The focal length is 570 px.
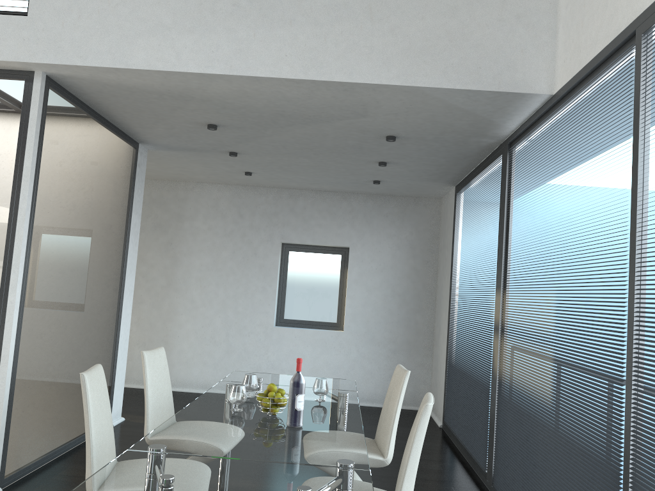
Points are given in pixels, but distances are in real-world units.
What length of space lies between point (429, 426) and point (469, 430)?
4.19ft

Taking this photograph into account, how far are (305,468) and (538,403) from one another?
1918 mm

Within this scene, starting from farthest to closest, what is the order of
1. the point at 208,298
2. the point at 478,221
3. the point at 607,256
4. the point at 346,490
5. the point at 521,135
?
the point at 208,298 → the point at 478,221 → the point at 521,135 → the point at 607,256 → the point at 346,490

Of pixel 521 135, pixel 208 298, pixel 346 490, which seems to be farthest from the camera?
pixel 208 298

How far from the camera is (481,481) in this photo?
14.6 ft

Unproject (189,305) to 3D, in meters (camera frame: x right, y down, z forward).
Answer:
(-1.79, 0.78, 7.33)

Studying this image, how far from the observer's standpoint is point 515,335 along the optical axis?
12.9 feet

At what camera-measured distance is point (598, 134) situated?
113 inches

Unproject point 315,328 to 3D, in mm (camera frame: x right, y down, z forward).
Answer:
(-156, 1099, 7465)

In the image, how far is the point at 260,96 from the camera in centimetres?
390

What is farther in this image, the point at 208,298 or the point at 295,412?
the point at 208,298

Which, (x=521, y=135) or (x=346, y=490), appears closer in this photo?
(x=346, y=490)

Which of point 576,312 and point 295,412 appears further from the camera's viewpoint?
point 576,312

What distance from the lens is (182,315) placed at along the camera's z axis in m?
7.32

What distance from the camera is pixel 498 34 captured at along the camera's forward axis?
352 centimetres

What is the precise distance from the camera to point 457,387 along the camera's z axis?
5.60 m

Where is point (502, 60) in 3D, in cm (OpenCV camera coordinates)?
(108, -114, 351)

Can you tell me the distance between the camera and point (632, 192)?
244 cm

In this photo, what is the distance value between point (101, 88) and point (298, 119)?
1.42m

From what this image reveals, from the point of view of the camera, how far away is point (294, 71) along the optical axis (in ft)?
11.6

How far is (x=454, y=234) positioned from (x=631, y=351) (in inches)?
158

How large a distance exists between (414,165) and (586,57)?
2637 millimetres

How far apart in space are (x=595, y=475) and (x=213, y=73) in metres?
3.03
